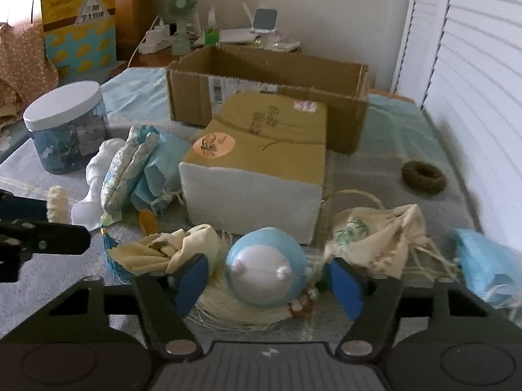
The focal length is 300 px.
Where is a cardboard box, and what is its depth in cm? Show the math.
Pixel: (254, 169)
Opposite edges: (186, 154), (324, 174)
Apparent size = √((324 - 186)² + (174 - 154)²) = 139 px
Physical size ≈ 9.1 cm
Distance from the camera = focal length · physical size / apparent size = 300 · 9.1 / 139 = 19.6 cm
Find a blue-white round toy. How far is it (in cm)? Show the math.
Pixel: (267, 270)
Opposite edges: (227, 281), (306, 255)
Apparent size = √((306 - 227)² + (281 - 255)²) = 83 px
Physical size ≈ 4.4 cm
Distance from the camera = focal length · physical size / apparent size = 300 · 4.4 / 83 = 15.9 cm
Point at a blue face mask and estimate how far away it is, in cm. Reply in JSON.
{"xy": [496, 274], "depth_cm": 14.3}
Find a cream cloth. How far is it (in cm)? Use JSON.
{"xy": [156, 252], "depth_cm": 17.0}
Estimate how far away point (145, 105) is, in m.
0.387
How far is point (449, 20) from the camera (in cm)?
36.4
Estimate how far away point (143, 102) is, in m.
0.396
